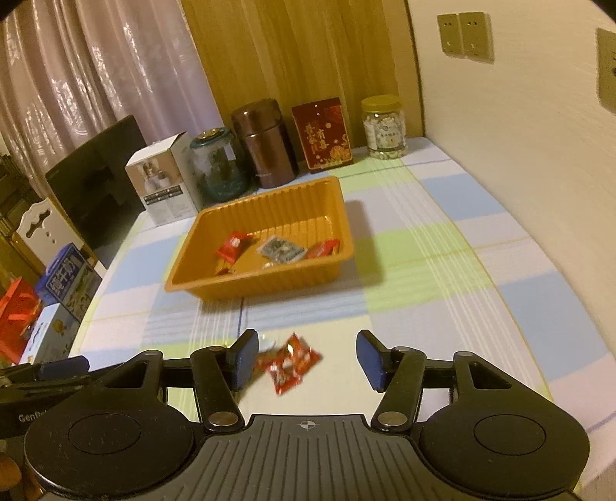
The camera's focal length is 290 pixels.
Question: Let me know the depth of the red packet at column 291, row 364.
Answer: 12.2 in

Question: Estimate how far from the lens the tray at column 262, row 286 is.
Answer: 15.4 in

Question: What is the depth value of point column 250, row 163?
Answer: 24.9 in

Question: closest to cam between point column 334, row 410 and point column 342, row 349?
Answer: Point column 334, row 410

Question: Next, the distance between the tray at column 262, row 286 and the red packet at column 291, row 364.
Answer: 4.9 in

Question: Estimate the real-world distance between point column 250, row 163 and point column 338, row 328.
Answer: 18.2 in

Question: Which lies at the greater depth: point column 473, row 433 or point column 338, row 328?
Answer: Point column 338, row 328

